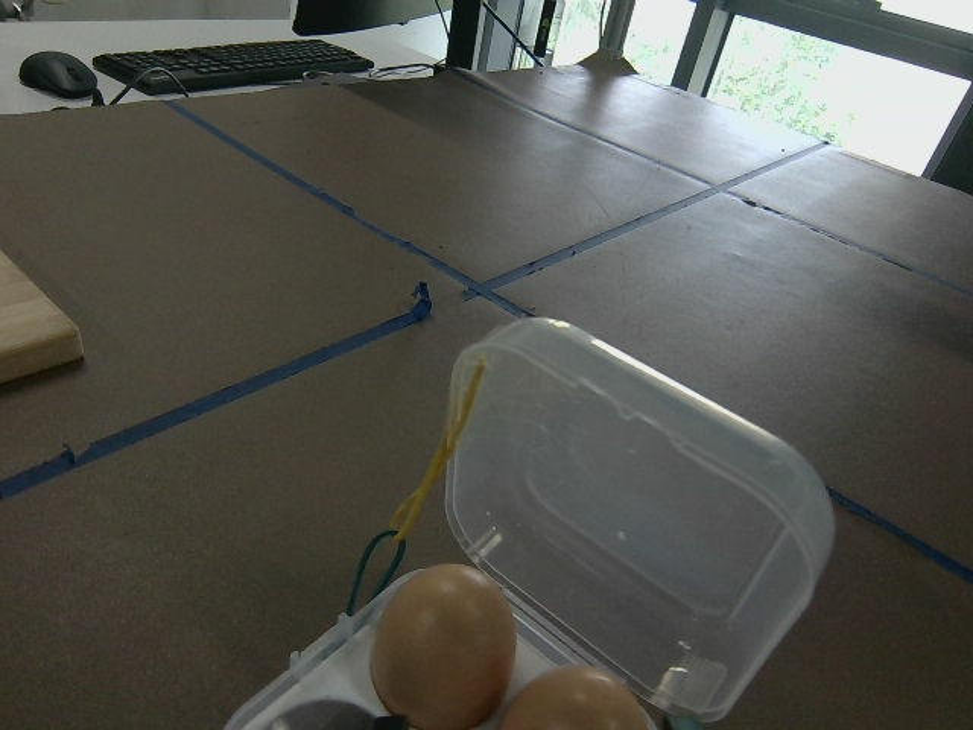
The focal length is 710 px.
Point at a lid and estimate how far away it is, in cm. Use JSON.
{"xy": [637, 516], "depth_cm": 20.8}
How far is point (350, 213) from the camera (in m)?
0.545
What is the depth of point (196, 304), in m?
0.405
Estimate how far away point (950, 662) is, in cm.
29.6
